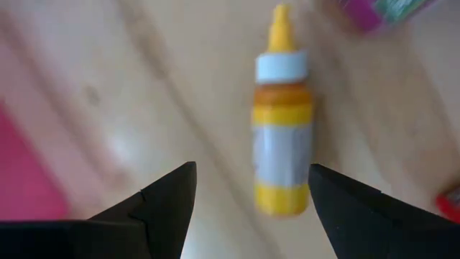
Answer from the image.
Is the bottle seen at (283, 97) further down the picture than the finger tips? No.
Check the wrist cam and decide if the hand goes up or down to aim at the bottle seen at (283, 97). Up.
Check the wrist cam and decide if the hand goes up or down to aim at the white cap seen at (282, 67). Up.
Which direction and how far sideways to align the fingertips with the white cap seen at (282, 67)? Right 1.6 centimeters.
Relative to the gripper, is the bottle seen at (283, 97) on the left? No.
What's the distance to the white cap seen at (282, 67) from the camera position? 12.1 centimeters.
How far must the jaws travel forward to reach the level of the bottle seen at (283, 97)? 2.4 centimeters.
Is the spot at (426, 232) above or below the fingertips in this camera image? Below.
